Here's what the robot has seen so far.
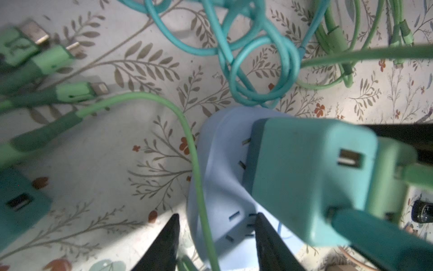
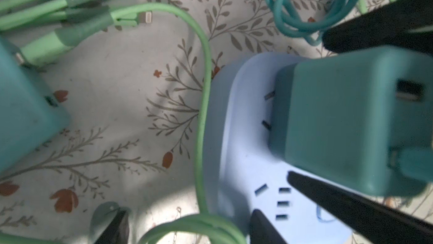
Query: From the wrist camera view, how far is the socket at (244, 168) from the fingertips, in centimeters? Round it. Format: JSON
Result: {"answer_cm": 4}
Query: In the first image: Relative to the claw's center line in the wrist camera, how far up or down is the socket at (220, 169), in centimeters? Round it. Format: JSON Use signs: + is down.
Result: {"down_cm": -3}
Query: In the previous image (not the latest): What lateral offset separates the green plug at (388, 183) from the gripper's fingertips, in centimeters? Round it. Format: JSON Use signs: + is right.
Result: {"right_cm": 7}
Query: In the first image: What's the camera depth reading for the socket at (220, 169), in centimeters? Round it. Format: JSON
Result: {"answer_cm": 9}
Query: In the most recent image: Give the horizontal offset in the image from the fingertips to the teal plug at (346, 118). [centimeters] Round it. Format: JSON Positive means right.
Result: {"right_cm": 5}
